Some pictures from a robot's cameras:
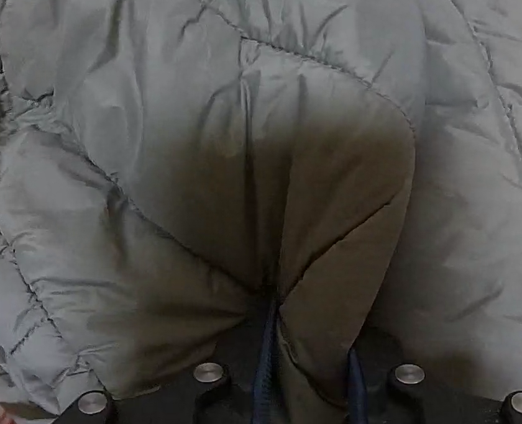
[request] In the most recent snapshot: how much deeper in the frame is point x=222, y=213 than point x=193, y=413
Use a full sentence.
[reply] The difference in camera distance, point x=222, y=213 minus point x=193, y=413, is 2 inches.
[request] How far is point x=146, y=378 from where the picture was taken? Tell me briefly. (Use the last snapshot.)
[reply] Point x=146, y=378 lies at roughly 4 inches from the camera.
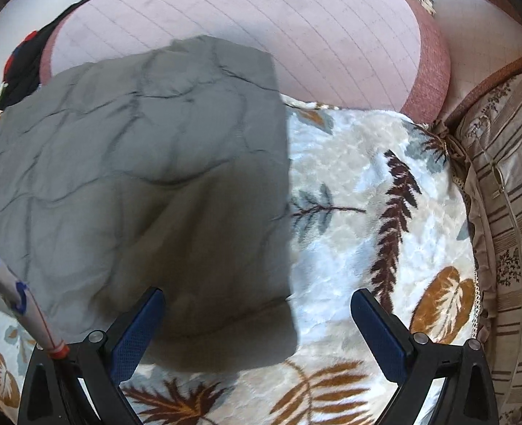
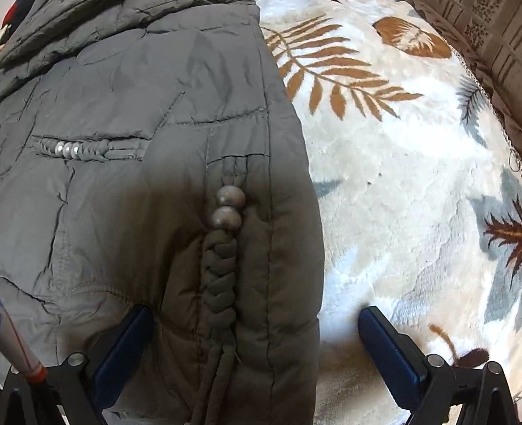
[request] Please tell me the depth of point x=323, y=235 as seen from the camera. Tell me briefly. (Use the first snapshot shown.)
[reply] The camera's distance to point x=323, y=235 comes out to 4 inches.
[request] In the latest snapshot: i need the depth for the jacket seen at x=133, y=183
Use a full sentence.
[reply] The jacket seen at x=133, y=183 lies at roughly 4 inches from the camera.
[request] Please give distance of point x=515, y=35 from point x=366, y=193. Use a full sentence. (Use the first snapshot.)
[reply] The vector from point x=515, y=35 to point x=366, y=193 has a length of 3 inches.
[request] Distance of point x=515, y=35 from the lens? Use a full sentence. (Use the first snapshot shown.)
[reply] Seen from the camera, point x=515, y=35 lies at a depth of 4 inches.
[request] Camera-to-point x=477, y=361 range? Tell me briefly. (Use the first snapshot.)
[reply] The scene depth at point x=477, y=361 is 3 inches.
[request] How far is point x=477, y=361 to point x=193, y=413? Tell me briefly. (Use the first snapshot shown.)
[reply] distance from point x=477, y=361 to point x=193, y=413 is roughly 3 inches
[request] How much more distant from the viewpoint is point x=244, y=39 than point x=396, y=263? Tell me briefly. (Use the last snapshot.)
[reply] Depth-wise, point x=244, y=39 exceeds point x=396, y=263 by 1 inch.
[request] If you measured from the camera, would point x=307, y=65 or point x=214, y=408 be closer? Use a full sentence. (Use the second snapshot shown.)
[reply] Point x=307, y=65 and point x=214, y=408 differ in depth, and the closer of them is point x=214, y=408.
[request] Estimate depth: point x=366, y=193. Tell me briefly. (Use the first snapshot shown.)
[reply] The z-distance from the camera to point x=366, y=193 is 4 inches.
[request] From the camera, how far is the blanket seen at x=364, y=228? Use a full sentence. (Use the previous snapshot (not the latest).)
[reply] The camera sees the blanket seen at x=364, y=228 at a depth of 8 inches.
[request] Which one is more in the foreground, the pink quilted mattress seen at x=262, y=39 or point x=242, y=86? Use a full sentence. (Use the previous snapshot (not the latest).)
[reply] When the pink quilted mattress seen at x=262, y=39 and point x=242, y=86 are compared by distance to the camera, the closer is point x=242, y=86.
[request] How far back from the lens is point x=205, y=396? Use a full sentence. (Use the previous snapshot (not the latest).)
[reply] From where the picture was taken, point x=205, y=396 is about 6 inches away.
